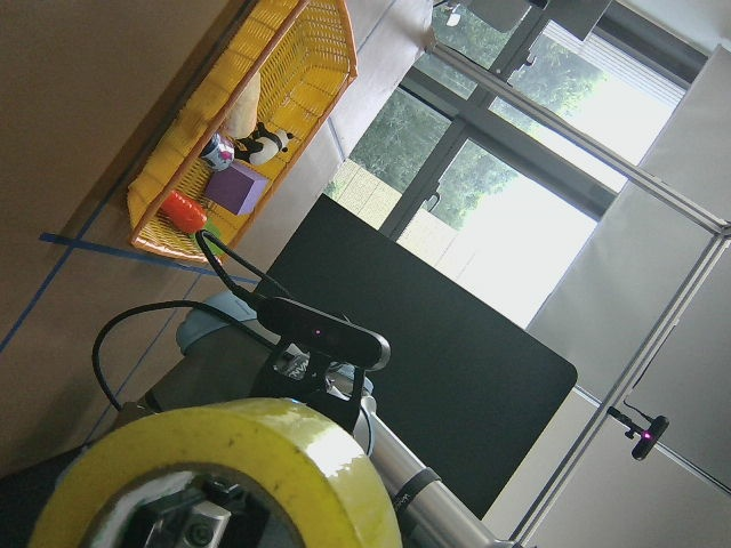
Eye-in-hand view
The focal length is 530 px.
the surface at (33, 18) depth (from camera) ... 0.4 meters.
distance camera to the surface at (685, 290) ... 1.3 meters.
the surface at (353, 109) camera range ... 1.2 meters.
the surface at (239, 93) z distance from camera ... 0.6 meters.
